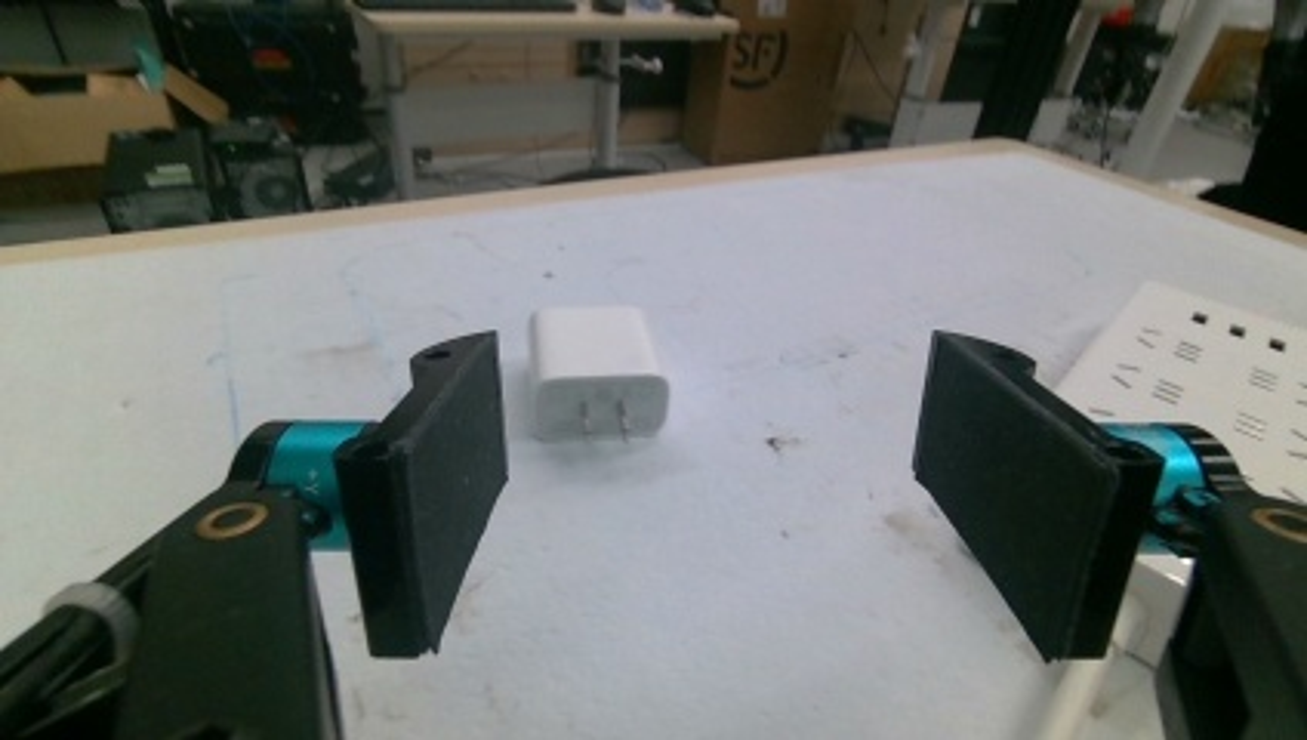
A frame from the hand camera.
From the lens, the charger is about 23 centimetres away.
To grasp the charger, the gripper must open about 4 centimetres.
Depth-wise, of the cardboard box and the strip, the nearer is the strip.
